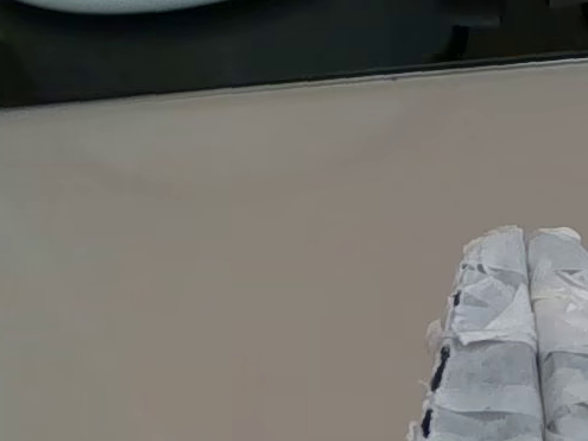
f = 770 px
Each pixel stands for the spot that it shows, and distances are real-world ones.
Q: How far is pixel (182,206) to pixel (389,351)? Tell me briefly.
A: Around 129 millimeters.
Q: How far is pixel (55,163) to pixel (288,309)? Tell me briefly.
A: Around 160 millimeters.
Q: How far is pixel (37,191) to pixel (581,190)? Tell me briefly.
A: Around 247 millimeters.
Q: What is the distance between the camera and pixel (288,309)? Tell me briefly.
A: About 305 millimeters from the camera.
Q: From the camera's viewpoint, is pixel (62,19) closer in than pixel (37,191)? Yes or no?
A: no
